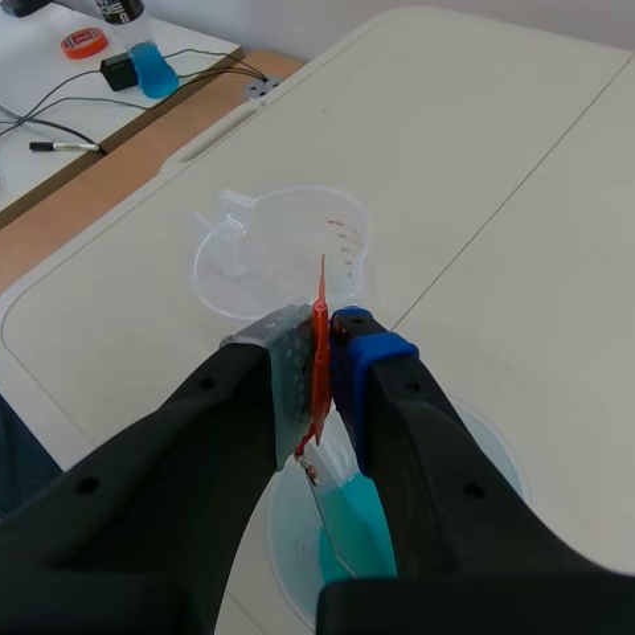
Tell me if the blue liquid at [158, 78] is wider than 0.1 metres. No.
Determine the distance from the bottle at [146, 52] to the blue liquid at [158, 78]. Approximately 0.05 metres.
Estimate depth: the bottle. Approximately 0.91 metres.
From where this photo was taken, how far away is the blue liquid at [158, 78]? Approximately 0.94 metres.
